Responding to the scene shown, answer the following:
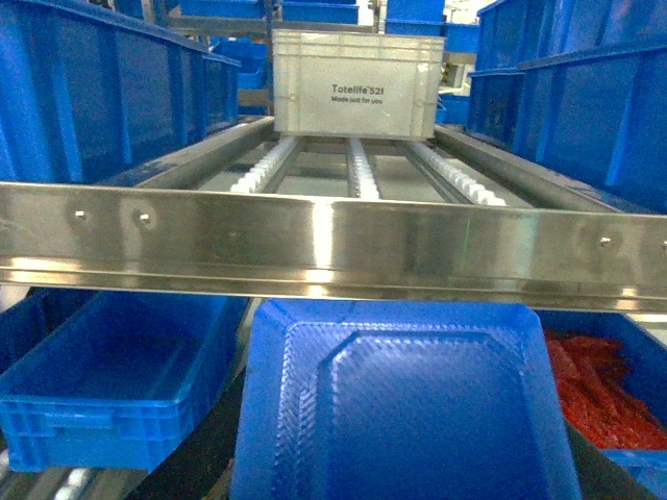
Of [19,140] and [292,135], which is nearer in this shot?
[19,140]

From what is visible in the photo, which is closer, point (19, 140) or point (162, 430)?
point (19, 140)

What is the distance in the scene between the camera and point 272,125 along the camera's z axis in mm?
1027

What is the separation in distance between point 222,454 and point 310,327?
0.02 meters

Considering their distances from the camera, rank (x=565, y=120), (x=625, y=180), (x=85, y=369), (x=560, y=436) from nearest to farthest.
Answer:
(x=560, y=436)
(x=625, y=180)
(x=565, y=120)
(x=85, y=369)

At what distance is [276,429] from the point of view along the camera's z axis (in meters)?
0.06

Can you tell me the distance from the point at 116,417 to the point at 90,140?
1.483 feet

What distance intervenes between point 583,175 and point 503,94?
1.579ft

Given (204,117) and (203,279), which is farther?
(204,117)

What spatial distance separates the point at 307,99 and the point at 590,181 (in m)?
0.63

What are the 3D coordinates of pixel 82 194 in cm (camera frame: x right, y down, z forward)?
(-20.9, -5.3, 33.6)

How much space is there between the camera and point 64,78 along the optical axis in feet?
1.19

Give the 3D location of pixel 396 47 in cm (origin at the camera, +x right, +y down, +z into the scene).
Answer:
(11.4, -46.5, 91.6)

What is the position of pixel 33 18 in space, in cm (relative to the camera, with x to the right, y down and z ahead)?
(-24.5, -19.2, 33.2)

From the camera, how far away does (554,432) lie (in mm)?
61

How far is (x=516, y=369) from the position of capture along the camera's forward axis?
6.4cm

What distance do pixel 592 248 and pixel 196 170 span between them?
1.471 feet

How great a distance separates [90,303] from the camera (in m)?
0.94

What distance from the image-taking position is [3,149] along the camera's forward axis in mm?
346

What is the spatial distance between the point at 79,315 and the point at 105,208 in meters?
0.68

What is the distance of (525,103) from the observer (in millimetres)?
735

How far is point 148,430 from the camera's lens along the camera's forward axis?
2.199ft

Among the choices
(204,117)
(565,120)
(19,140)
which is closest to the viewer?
(19,140)
